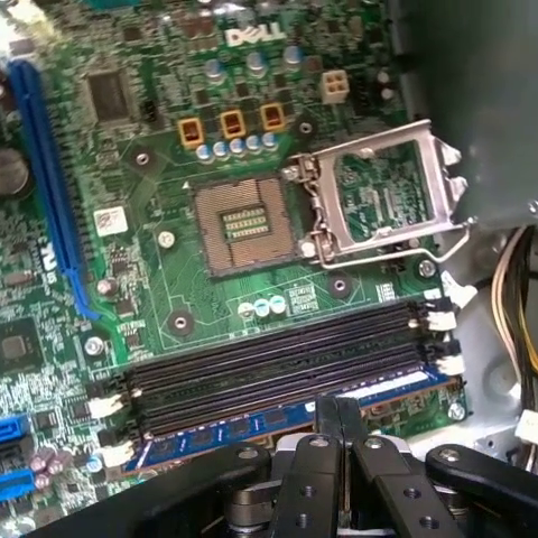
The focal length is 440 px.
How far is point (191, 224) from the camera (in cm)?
20.0
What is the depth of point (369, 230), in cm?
21.0
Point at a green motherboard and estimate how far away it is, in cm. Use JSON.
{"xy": [170, 303], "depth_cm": 20.0}
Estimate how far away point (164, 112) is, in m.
0.197
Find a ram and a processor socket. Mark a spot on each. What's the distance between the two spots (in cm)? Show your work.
Ram: at (271, 419), depth ≈ 18.7 cm
Processor socket: at (240, 224), depth ≈ 20.2 cm
Gap in the image plane ≈ 8.6 cm
Depth gap = 20.2 - 18.7 = 1.5 cm
Distance = sqrt(gap in the image plane^2 + depth gap^2) = sqrt(8.6^2 + 1.5^2) = 8.7 cm
